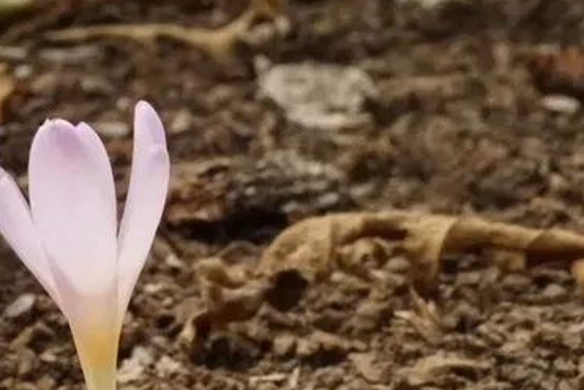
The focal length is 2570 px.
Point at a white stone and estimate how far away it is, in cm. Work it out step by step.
Position in the image: (319, 93)
Edge pixels: (259, 84), (376, 97)
Size in pixels = √((376 - 259)² + (97 - 84)²) = 118 px
Actual size ≈ 3.2 cm
Distance from the camera = focal length × actual size / size in pixels = 2570 × 3.2 / 118 = 69.7 cm
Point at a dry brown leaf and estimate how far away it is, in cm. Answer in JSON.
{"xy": [510, 245], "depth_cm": 59.1}
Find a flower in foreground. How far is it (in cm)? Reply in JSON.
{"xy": [86, 273], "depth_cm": 43.0}
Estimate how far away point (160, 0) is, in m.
0.80
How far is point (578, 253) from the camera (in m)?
0.59
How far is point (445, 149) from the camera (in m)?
0.66
